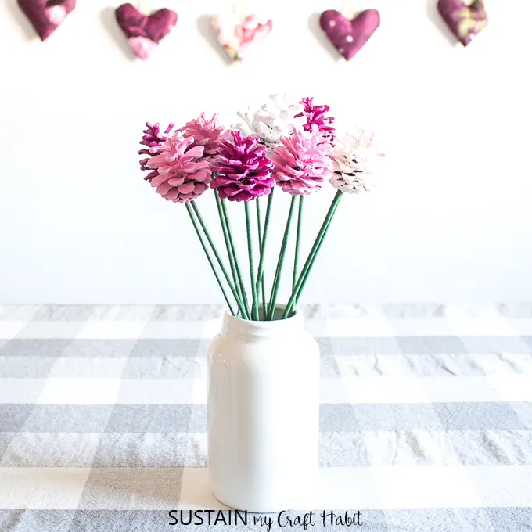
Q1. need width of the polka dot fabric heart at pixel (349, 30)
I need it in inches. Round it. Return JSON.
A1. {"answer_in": 3}

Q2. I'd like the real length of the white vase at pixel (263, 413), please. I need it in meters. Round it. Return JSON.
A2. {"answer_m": 0.18}

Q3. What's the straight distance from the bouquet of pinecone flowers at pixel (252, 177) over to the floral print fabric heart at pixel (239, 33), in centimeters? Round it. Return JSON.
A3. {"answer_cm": 62}

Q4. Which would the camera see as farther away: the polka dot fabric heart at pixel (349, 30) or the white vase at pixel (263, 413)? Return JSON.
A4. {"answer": "polka dot fabric heart"}

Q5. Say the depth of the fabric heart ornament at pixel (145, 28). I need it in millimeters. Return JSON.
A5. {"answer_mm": 1444}

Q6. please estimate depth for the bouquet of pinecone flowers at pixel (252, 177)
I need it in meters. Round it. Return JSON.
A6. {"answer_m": 0.87}

